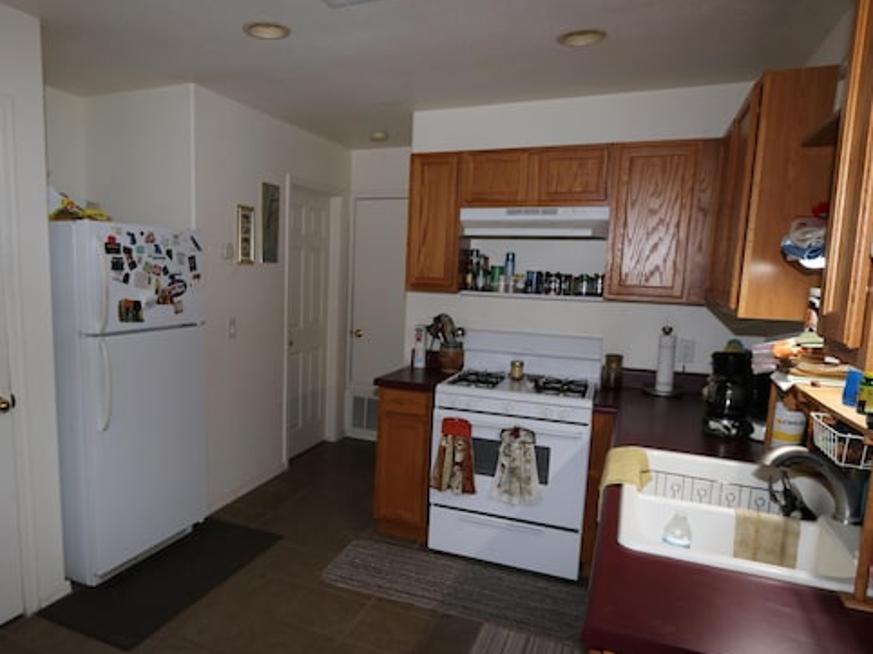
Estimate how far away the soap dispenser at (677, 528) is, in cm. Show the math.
Edge pixels: (679, 512), (679, 547)
Actual size ≈ 9.9 cm
Size in pixels = 547 - 512 = 35 px
Focal length ≈ 580 px
Distance from the camera = focal length × actual size / size in pixels = 580 × 9.9 / 35 = 164.1 cm
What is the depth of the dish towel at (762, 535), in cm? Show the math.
Edge pixels: (734, 534), (798, 544)
Actual size ≈ 17.5 cm
Size in pixels = √((798 - 734)² + (544 - 534)²) = 65 px
Distance from the camera = focal length × actual size / size in pixels = 580 × 17.5 / 65 = 156.2 cm
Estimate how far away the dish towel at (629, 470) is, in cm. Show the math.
Edge pixels: (602, 471), (651, 471)
Actual size ≈ 15.7 cm
Size in pixels = 651 - 602 = 49 px
Distance from the camera = focal length × actual size / size in pixels = 580 × 15.7 / 49 = 185.8 cm
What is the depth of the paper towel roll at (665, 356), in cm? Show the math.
Edge pixels: (669, 325), (663, 396)
Actual size ≈ 37.4 cm
Size in pixels = √((669 - 663)² + (396 - 325)²) = 71 px
Distance from the camera = focal length × actual size / size in pixels = 580 × 37.4 / 71 = 305.5 cm
